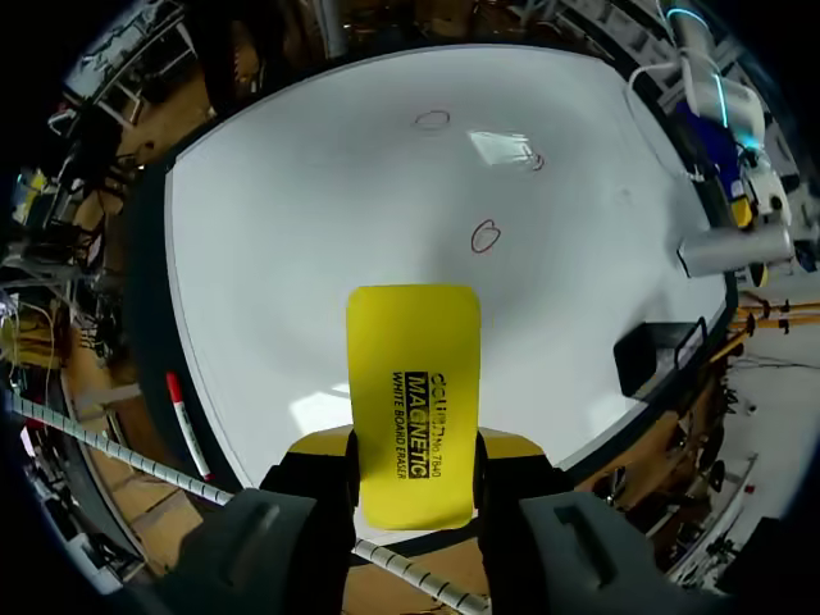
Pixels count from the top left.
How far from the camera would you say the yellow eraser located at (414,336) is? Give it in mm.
88 mm
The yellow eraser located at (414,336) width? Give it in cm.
4.3 cm
